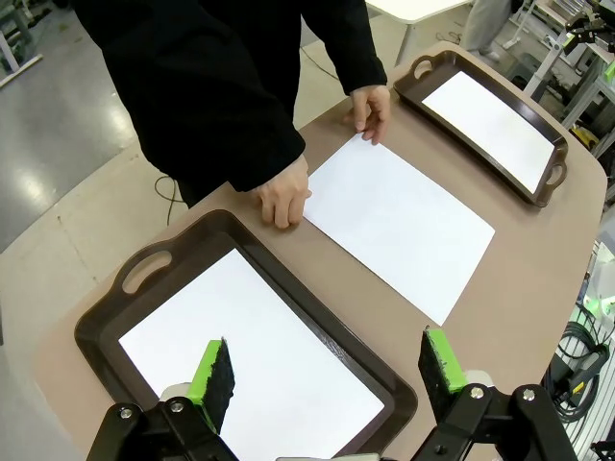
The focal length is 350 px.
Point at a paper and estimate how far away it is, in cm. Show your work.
Location: (415, 235)
Edge pixels: (325, 163), (469, 279)
Size in the image = √((469 − 325)² + (279 − 163)²) = 185 px
Actual size ≈ 30.2 cm
Distance = focal length × actual size / size in the image = 350 × 30.2 / 185 = 57.1 cm
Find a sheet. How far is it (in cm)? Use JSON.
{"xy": [300, 403], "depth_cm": 40.4}
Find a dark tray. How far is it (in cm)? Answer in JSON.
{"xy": [413, 88], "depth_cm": 67.4}
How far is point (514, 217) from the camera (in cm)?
56.5
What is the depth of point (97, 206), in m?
1.47
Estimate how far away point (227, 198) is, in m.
0.53
